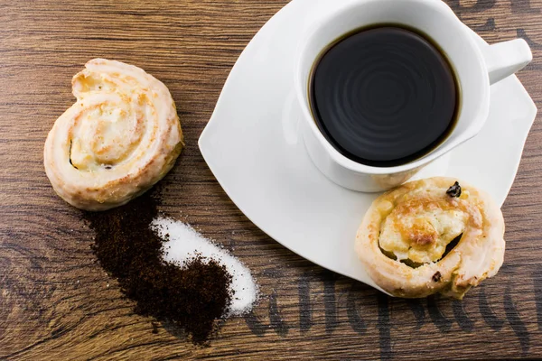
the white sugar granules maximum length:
65 millimetres
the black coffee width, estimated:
66 millimetres
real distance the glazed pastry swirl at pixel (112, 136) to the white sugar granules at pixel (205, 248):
72 millimetres
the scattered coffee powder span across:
37 millimetres
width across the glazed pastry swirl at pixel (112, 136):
59 millimetres
